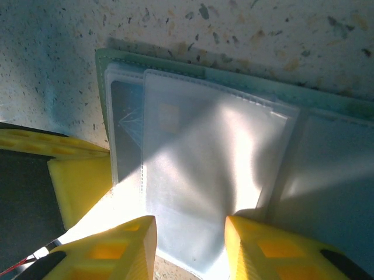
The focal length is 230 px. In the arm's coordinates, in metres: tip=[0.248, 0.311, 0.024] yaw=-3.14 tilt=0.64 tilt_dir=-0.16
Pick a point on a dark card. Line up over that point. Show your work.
Dark card: at (126, 117)
Spot straight below the gripper: (199, 219)
Offset right in the image ~ -0.036 m
Offset up in the image ~ 0.041 m
Image right, in the arm's axes = (cos(yaw), sin(yaw)) = (cos(-3.14), sin(-3.14)) = (-1.000, -0.002)
Image up, in the arm's axes = (-sin(yaw), cos(yaw)) = (0.002, -1.000)
Move = offset right * image right + offset up * image up = -0.036 * (-1.000, -0.002) + 0.041 * (0.002, -1.000) = (0.036, -0.041) m
Target = tip + move = (0.248, 0.311) + (0.036, -0.041) = (0.284, 0.270) m
Length of the move = sqrt(0.036**2 + (-0.041)**2) = 0.055 m
Lined up to begin with (within 0.02 m)? 0.055 >= 0.02, so no
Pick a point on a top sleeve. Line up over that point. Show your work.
Top sleeve: at (199, 163)
Spot straight below the gripper: (199, 219)
Offset right in the image ~ 0.000 m
Offset up in the image ~ 0.027 m
Image right, in the arm's axes = (cos(yaw), sin(yaw)) = (cos(-3.14), sin(-3.14)) = (-1.000, -0.002)
Image up, in the arm's axes = (-sin(yaw), cos(yaw)) = (0.002, -1.000)
Move = offset right * image right + offset up * image up = 0.000 * (-1.000, -0.002) + 0.027 * (0.002, -1.000) = (0.000, -0.027) m
Target = tip + move = (0.248, 0.311) + (0.000, -0.027) = (0.248, 0.284) m
Length of the move = sqrt(0.000**2 + (-0.027)**2) = 0.027 m
Lined up to begin with (within 0.02 m)? 0.027 >= 0.02, so no
